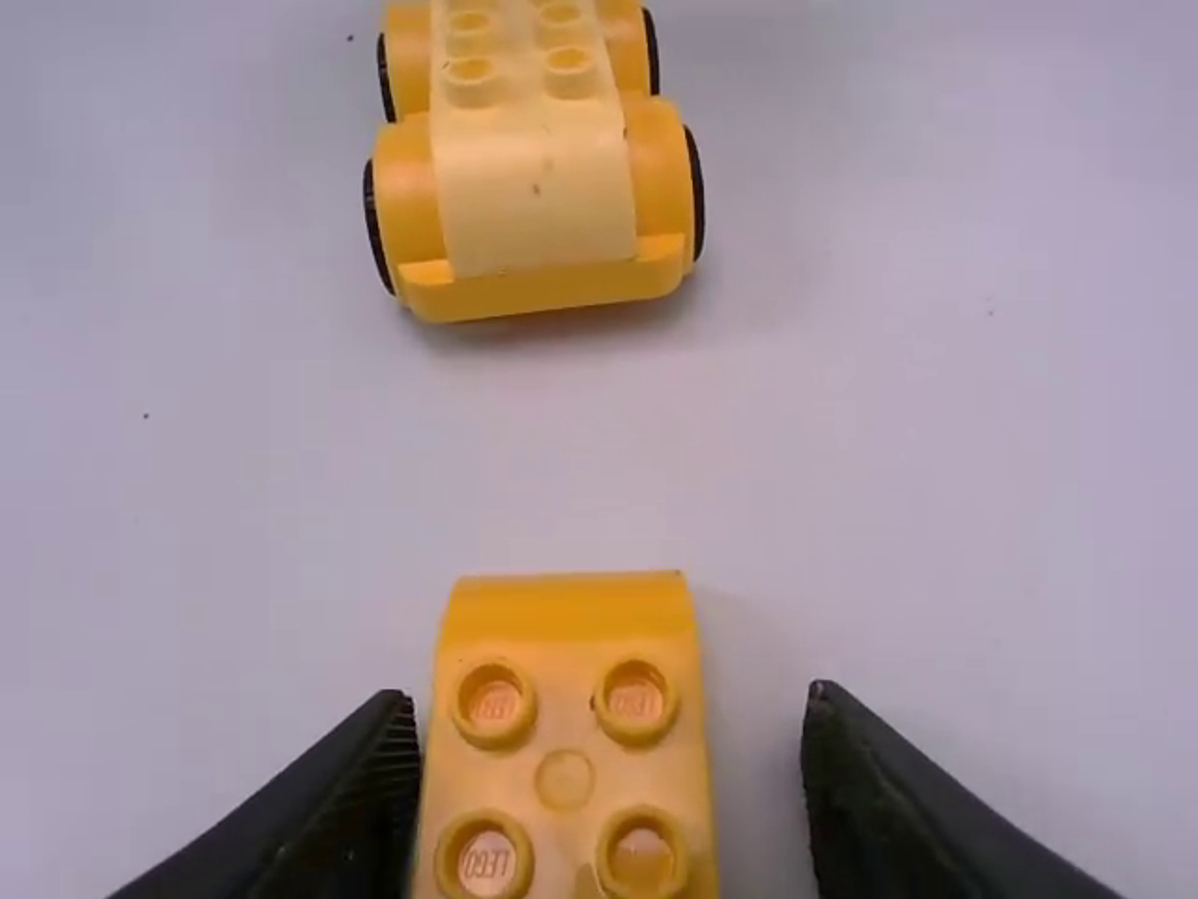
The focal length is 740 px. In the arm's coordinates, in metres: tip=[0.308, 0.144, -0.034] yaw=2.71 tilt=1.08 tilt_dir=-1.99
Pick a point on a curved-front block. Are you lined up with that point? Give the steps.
Curved-front block: pixel (564, 751)
Where the gripper would land if lowered vertically: (606, 727)
Gap right in the picture ≈ -0.003 m
Gap up in the picture ≈ -0.007 m
Picture right, in the arm's axes = (cos(yaw), sin(yaw)) = (cos(2.71), sin(2.71)) = (-0.908, 0.418)
Picture up, in the arm's axes = (-sin(yaw), cos(yaw)) = (-0.418, -0.908)
Move = gap right * picture right + gap up * picture up = -0.003 * (-0.908, 0.418) + (-0.007) * (-0.418, -0.908) = (0.006, 0.005) m
Target = tip + move = (0.308, 0.144) + (0.006, 0.005) = (0.314, 0.149) m
Length of the move = sqrt(0.006^2 + 0.005^2) = 0.008 m
Lined up (within 0.02 m)? 0.008 < 0.02, so yes
